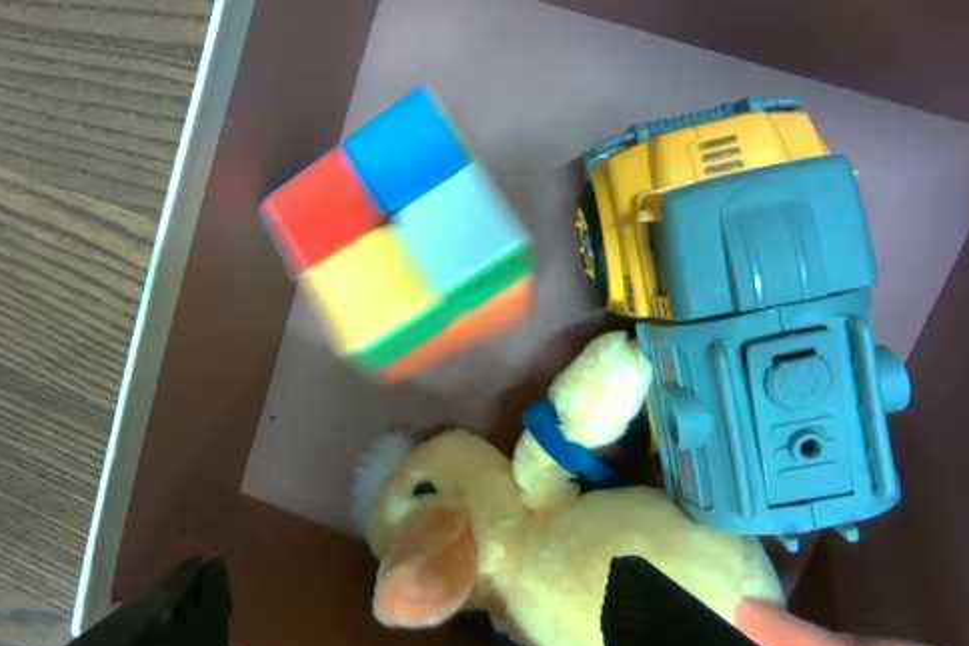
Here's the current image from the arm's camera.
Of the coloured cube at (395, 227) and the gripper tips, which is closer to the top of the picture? the coloured cube at (395, 227)
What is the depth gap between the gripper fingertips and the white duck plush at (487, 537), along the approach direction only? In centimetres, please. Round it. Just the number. 6
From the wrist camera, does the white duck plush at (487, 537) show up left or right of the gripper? right
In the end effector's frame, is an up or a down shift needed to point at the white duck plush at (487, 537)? down
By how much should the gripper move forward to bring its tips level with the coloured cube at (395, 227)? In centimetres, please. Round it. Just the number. 8
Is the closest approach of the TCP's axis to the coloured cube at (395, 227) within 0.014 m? nope
